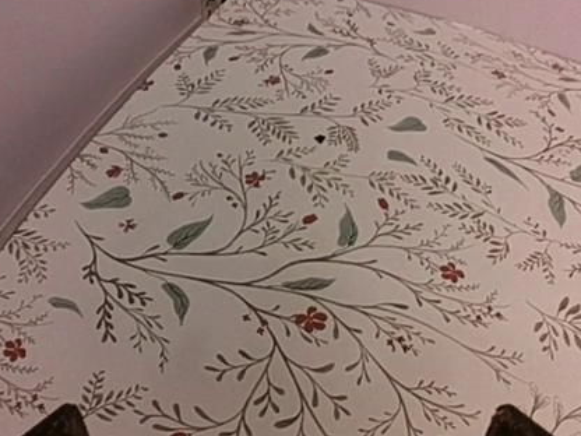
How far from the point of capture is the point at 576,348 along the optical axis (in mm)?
243

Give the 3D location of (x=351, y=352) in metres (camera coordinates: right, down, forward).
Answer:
(0.031, 0.070, 0.240)

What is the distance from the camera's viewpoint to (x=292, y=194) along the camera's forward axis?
30.6cm

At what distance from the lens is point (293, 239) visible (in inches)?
11.19

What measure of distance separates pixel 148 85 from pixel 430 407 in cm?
31.7

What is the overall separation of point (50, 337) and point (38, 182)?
0.576 feet

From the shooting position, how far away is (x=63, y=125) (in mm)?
368

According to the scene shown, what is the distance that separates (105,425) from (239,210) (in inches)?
5.93

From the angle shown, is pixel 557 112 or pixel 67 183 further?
pixel 557 112

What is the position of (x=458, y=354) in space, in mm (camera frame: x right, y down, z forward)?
(91, 74, 241)

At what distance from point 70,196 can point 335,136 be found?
0.192 meters

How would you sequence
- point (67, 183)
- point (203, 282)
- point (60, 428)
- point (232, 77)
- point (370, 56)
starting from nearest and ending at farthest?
1. point (60, 428)
2. point (203, 282)
3. point (67, 183)
4. point (232, 77)
5. point (370, 56)

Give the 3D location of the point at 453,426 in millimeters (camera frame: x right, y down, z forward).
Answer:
(81, 105, 215)

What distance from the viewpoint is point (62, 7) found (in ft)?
1.038

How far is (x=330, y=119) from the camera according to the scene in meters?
0.356

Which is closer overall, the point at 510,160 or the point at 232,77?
the point at 510,160

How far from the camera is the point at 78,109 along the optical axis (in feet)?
1.251

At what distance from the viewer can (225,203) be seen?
29.9cm

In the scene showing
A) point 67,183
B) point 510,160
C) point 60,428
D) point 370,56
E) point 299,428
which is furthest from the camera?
point 370,56

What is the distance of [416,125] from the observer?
359 millimetres

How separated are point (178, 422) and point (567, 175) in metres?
0.330

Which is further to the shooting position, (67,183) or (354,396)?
(67,183)

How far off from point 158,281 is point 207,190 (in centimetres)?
7.3
